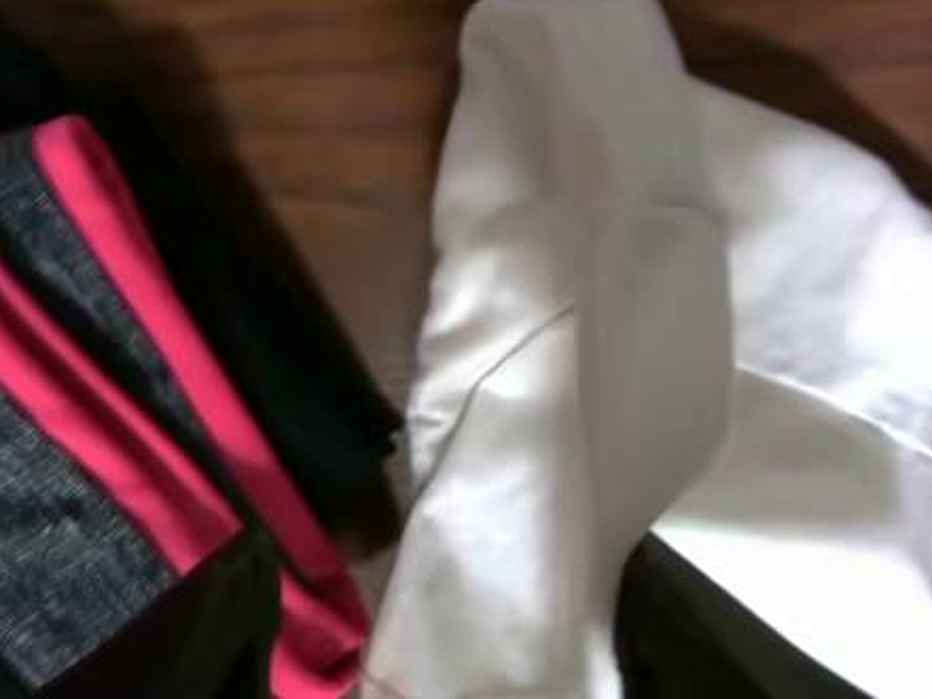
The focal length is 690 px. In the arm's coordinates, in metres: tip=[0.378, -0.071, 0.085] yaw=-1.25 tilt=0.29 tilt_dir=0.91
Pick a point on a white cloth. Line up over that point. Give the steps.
White cloth: pixel (897, 511)
Going straight down, the gripper lands at: (487, 405)
Error right in the image ≈ 0.090 m
Error up in the image ≈ -0.020 m
Image right, in the arm's axes = (cos(yaw), sin(yaw)) = (cos(-1.25), sin(-1.25)) = (0.315, -0.949)
Image up, in the arm's axes = (-sin(yaw), cos(yaw)) = (0.949, 0.315)
Move = error right × image right + error up × image up = 0.090 × (0.315, -0.949) + (-0.020) × (0.949, 0.315) = (0.009, -0.092) m
New position = tip + move = (0.378, -0.071) + (0.009, -0.092) = (0.387, -0.163) m
Length of the move = √(0.009² + (-0.092)²) = 0.092 m
Lined up before moving (within 0.02 m)? 0.092 ≥ 0.02, so no
